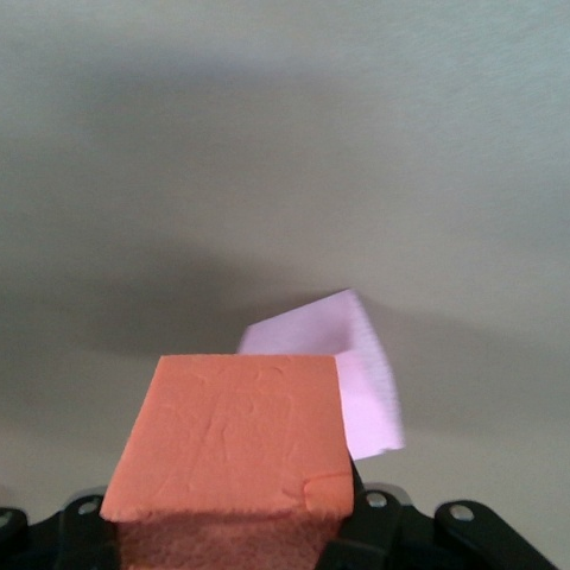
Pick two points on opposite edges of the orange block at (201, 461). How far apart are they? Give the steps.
True size: about 5.7 cm
Opposite edges: (120, 461), (349, 461)
Size in the image = 349 - 120 = 229 px
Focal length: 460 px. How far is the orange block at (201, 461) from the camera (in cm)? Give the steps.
Depth = focal length * true size / size in the image = 460 * 5.7 / 229 = 11.4 cm
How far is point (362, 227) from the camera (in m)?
0.232
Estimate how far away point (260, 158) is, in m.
0.223
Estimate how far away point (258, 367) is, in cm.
14.8
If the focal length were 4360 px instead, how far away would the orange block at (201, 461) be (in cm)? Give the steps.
Depth = focal length * true size / size in the image = 4360 * 5.7 / 229 = 108.5 cm
